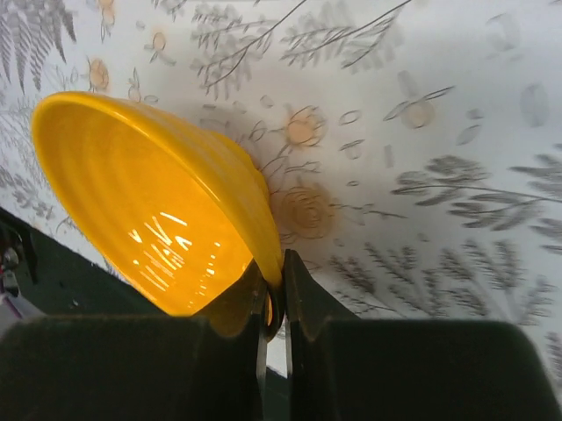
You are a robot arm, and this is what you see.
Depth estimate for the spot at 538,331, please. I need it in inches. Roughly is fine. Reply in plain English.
By my estimate, the spot at 538,331 is 5 inches from the camera.

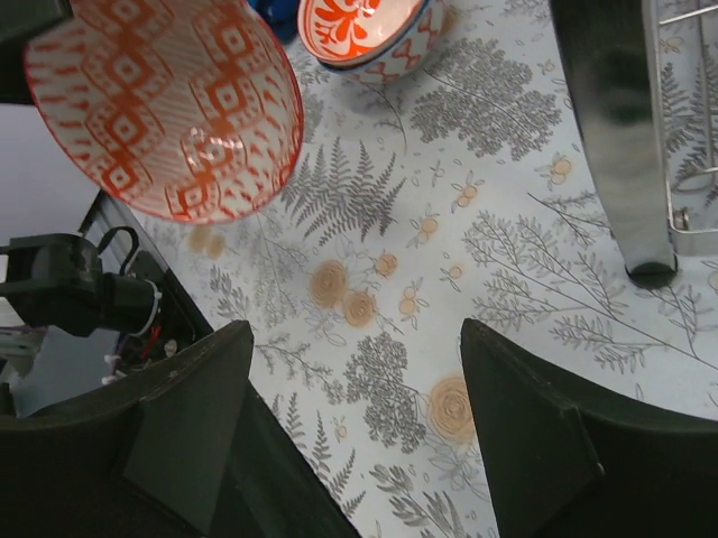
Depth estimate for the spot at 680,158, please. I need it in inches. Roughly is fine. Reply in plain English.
By my estimate, the spot at 680,158 is 9 inches from the camera.

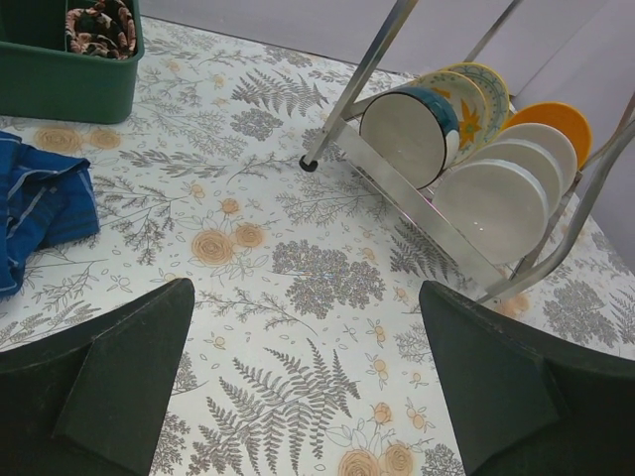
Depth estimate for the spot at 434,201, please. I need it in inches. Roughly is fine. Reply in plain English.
By my estimate, the spot at 434,201 is 17 inches from the camera.

